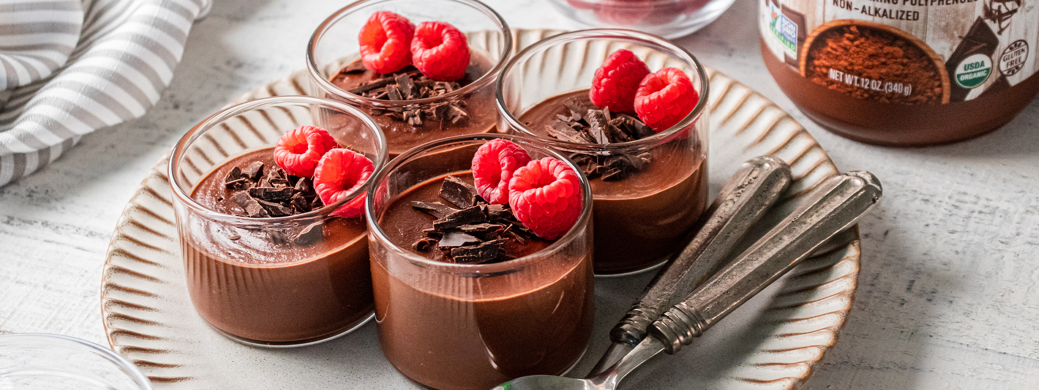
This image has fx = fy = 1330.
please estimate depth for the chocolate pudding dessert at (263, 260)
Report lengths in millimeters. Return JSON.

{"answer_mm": 381}

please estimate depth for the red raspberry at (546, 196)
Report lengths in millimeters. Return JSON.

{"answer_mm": 361}

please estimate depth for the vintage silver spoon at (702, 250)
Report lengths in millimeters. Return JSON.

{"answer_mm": 410}

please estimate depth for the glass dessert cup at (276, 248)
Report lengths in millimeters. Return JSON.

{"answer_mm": 382}

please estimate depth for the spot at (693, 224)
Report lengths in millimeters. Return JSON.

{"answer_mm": 428}

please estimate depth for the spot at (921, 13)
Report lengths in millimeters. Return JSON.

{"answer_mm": 410}

